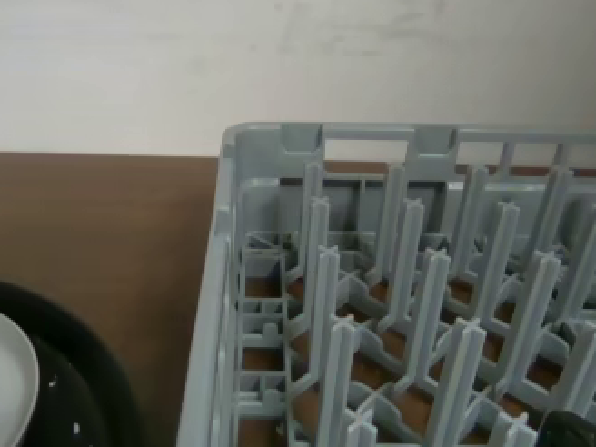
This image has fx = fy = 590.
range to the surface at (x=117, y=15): 55.5 cm
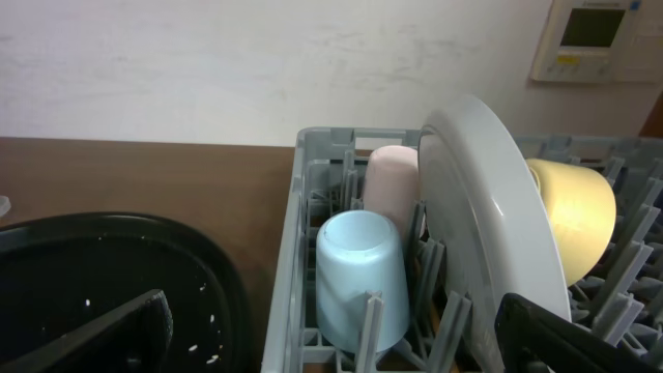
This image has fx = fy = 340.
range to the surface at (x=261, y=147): 61.8 cm
